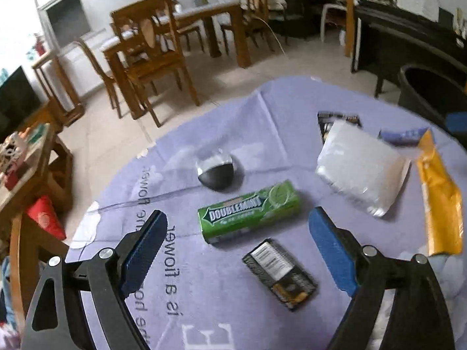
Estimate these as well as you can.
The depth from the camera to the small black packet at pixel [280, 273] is 13.1cm.
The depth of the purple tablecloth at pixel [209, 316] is 12.3cm.
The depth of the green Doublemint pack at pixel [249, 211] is 15.1cm.
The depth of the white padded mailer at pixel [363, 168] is 16.0cm.
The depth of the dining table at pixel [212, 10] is 150.0cm.
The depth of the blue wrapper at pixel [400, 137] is 19.0cm.
